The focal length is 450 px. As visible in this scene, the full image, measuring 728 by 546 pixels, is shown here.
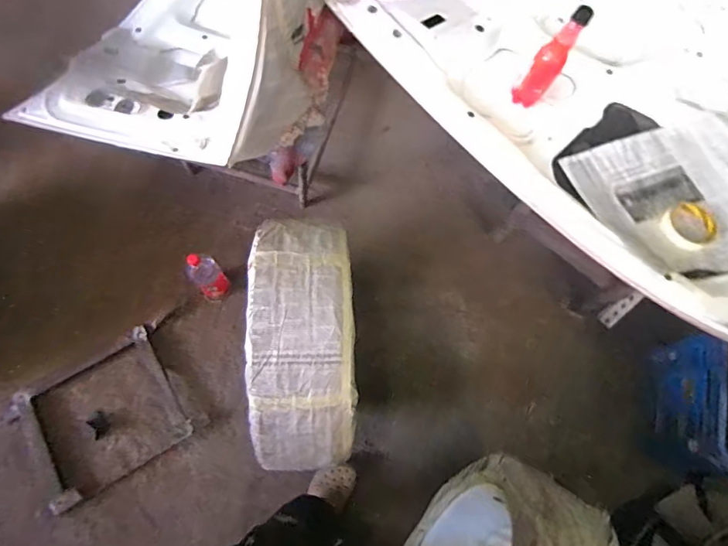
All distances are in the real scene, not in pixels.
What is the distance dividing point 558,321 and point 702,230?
0.71m

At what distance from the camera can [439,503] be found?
4.170 ft

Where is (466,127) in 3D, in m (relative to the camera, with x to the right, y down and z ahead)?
(0.194, -0.276, 0.868)

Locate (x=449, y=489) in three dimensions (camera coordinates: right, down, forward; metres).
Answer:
(0.234, 0.600, 1.257)

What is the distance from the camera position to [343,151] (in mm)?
1788

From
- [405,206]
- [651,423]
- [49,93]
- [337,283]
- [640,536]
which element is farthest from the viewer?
[405,206]

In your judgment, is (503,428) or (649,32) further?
(503,428)

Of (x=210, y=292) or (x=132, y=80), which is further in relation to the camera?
(x=210, y=292)

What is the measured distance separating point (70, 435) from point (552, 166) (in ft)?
4.97

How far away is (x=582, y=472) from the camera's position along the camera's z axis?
51.33 inches

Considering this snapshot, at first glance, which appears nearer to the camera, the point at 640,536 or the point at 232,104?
the point at 232,104

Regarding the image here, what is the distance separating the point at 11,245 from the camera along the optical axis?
1.52 m

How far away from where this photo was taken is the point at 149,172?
5.566 ft

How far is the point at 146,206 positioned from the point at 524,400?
5.011 ft

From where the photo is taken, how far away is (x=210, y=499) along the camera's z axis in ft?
4.37

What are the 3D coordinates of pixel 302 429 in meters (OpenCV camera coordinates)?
(-0.121, 0.301, 0.861)

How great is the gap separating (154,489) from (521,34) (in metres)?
1.54

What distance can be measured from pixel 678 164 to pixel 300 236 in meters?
0.77

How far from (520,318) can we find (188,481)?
3.891 feet

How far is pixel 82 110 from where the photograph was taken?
982 mm

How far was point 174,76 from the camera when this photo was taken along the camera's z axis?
1.07m

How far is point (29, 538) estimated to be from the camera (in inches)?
48.48

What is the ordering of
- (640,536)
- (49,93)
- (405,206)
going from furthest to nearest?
(405,206)
(640,536)
(49,93)
